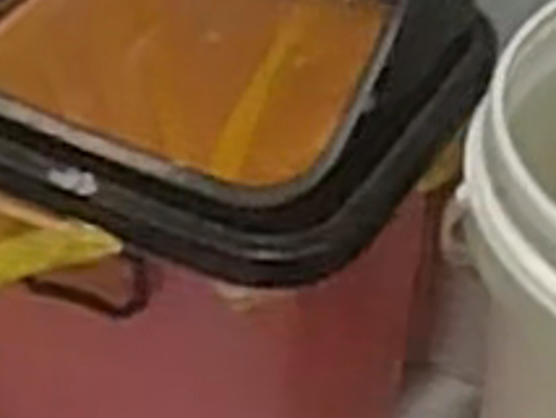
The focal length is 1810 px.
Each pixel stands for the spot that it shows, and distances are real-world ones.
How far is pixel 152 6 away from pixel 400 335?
242 mm

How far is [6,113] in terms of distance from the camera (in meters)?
0.87

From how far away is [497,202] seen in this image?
75.9cm

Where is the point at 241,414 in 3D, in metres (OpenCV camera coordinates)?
(-0.019, 0.106, 0.942)

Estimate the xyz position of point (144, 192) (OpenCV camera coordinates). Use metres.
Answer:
(-0.062, -0.008, 0.847)

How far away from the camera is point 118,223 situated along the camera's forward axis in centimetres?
84.3

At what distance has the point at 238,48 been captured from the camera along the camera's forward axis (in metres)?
1.06

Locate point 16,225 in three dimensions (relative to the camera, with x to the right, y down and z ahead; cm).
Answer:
(-12.5, 0.8, 86.0)

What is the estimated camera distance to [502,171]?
760 millimetres

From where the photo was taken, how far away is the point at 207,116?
1069mm

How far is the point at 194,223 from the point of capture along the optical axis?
85.0 centimetres

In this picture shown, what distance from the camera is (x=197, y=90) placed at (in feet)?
3.49

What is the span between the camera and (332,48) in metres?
0.99
